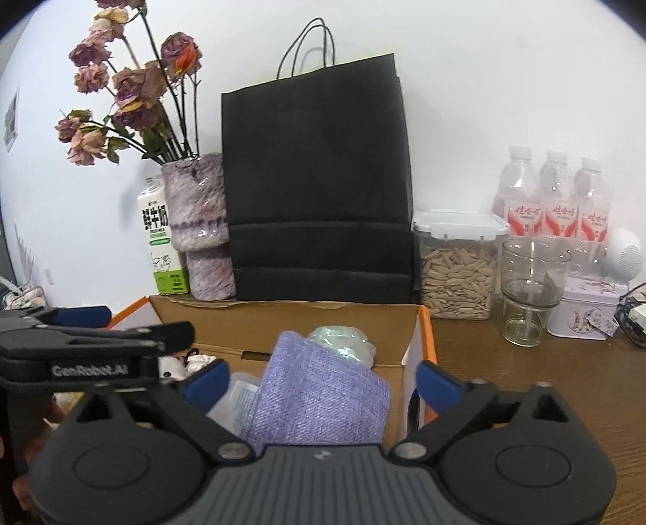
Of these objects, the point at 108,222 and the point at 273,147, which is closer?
the point at 273,147

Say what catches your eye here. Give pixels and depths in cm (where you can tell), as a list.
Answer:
- counter [579, 377]
- box [425, 335]: 21.5 cm
- cloth [318, 397]: 18.2 cm

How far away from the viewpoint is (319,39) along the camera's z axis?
355 millimetres

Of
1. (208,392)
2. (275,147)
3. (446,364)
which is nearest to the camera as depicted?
(208,392)

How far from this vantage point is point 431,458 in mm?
54

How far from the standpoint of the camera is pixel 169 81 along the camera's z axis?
0.294 meters

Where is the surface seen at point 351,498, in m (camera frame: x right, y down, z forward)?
(0.005, 0.036, 0.043)

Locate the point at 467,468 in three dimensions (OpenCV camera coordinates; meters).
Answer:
(0.028, 0.035, 0.047)

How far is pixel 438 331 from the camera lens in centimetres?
34.4

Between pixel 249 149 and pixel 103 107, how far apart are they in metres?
0.631

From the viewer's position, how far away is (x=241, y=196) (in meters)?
0.392

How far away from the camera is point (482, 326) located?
340 mm

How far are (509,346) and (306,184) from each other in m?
0.311

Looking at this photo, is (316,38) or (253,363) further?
(316,38)

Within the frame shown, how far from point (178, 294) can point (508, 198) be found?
58.3cm

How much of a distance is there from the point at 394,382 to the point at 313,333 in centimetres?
9.2

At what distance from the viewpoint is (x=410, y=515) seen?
1.48 inches

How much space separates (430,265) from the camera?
346 millimetres
